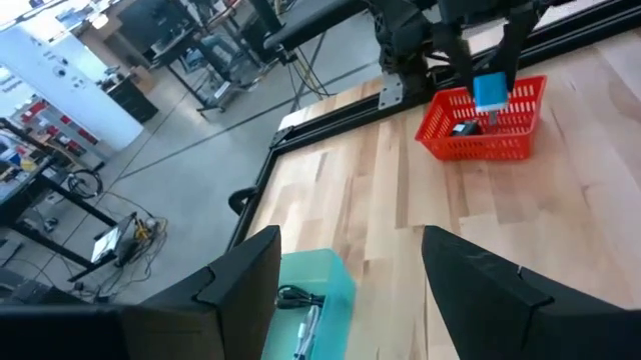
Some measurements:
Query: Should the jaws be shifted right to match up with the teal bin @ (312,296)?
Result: no
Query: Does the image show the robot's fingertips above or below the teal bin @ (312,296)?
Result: above
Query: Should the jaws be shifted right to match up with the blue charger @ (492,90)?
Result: yes
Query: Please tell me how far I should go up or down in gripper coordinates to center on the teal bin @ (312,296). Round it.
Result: down: 0.24 meters
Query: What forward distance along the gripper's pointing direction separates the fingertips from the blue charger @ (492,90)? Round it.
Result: 0.29 meters
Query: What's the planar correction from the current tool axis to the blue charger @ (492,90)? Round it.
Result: right: 0.18 meters / up: 0.03 meters
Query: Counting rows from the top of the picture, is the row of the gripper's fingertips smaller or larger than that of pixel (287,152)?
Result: larger
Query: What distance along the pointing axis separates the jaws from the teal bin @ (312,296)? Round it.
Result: 0.27 meters
